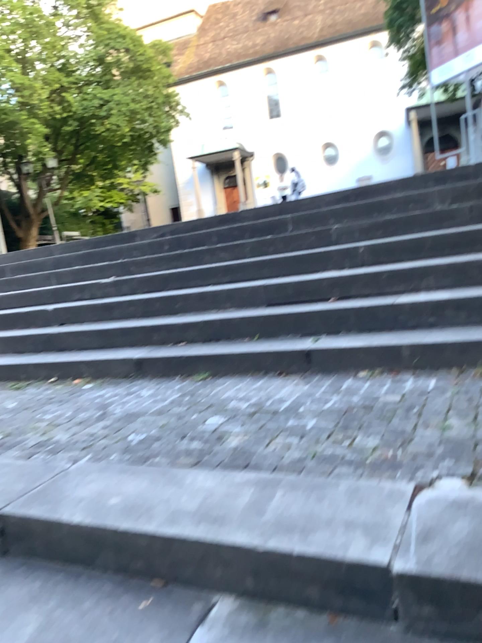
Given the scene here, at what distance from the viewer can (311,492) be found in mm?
1490

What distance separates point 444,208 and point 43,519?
10.3 feet

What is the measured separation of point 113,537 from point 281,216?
3.49m

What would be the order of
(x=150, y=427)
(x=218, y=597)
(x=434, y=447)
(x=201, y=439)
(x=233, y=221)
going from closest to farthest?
(x=218, y=597) → (x=434, y=447) → (x=201, y=439) → (x=150, y=427) → (x=233, y=221)

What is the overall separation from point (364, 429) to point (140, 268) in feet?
10.1

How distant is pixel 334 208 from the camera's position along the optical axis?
4.40m

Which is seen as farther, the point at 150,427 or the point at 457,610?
the point at 150,427

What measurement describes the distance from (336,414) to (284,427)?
0.23 m

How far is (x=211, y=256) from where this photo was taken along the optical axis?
14.1 feet

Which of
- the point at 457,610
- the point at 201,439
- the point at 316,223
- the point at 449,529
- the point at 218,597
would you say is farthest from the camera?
the point at 316,223

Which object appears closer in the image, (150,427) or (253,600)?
(253,600)

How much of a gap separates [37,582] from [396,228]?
3059 mm

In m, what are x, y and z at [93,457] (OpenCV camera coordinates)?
(-0.56, 0.55, 2.04)

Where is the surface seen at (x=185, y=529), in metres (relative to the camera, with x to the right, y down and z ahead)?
(-0.14, 0.56, 1.38)

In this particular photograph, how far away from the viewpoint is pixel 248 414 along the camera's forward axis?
2.34 m

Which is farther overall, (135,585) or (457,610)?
(135,585)

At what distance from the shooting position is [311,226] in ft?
14.0

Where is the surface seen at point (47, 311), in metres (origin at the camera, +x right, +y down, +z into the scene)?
(-1.63, -0.03, 4.49)

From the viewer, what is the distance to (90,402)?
2.95 meters

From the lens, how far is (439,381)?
90.9 inches

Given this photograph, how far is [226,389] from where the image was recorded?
9.47 ft

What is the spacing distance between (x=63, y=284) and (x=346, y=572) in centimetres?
427

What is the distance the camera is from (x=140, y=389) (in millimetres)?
3139
